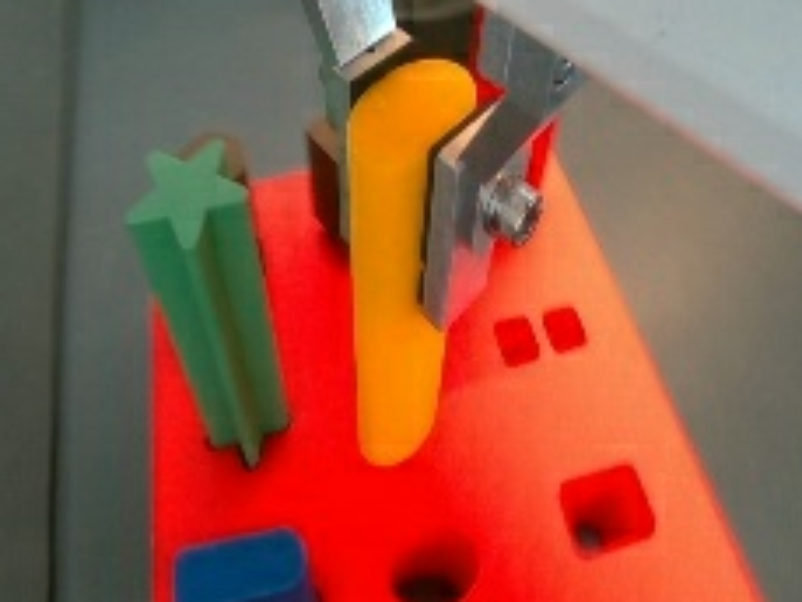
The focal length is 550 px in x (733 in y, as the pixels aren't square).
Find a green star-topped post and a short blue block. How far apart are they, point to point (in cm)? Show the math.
Green star-topped post: at (211, 299), depth ≈ 16.8 cm
Short blue block: at (246, 593), depth ≈ 16.1 cm
Gap across the image ≈ 6.7 cm
Depth gap = 16.8 − 16.1 = 0.7 cm
Distance = √(gap across the image² + depth gap²) = √(6.7² + 0.7²) = 6.7 cm
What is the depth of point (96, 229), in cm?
36.2
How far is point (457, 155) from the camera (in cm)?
11.0
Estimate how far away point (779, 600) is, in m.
0.261
